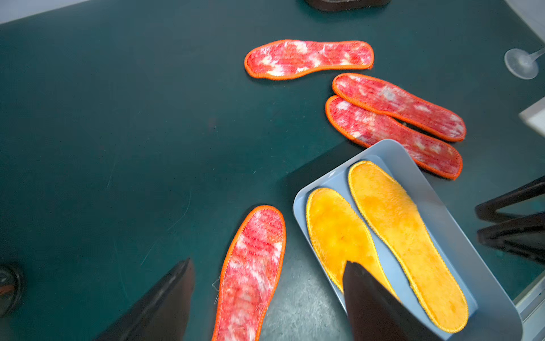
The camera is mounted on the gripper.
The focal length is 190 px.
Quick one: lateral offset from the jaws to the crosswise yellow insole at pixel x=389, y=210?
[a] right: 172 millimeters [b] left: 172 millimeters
a
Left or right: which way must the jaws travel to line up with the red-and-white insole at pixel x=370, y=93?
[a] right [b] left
a
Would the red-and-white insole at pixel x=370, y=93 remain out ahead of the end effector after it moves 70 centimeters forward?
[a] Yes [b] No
b
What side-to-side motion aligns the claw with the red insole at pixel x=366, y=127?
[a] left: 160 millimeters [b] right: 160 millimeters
b
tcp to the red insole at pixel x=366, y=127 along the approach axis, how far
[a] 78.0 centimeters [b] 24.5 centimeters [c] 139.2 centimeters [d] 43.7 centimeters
b
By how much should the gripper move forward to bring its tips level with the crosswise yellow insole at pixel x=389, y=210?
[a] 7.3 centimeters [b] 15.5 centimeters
b
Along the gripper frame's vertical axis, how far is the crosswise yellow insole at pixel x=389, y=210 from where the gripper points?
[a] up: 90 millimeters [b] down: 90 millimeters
b
